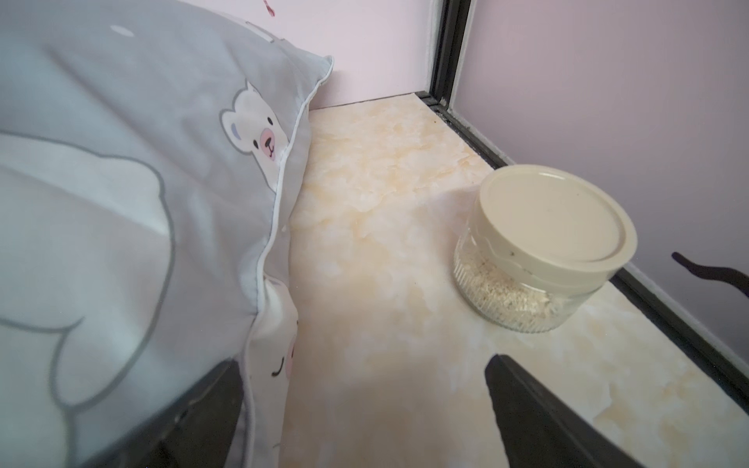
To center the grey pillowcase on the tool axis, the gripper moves 109 millimeters to the left and 89 millimeters up.
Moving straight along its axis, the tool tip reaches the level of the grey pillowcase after 90 millimeters.
